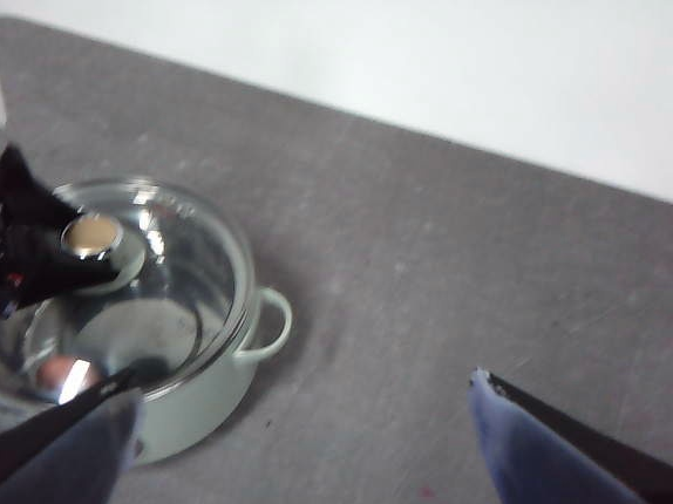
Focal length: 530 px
Is the pot located at <182, 322> located on the left relative to the gripper in this image?
Options: No | Yes
Yes
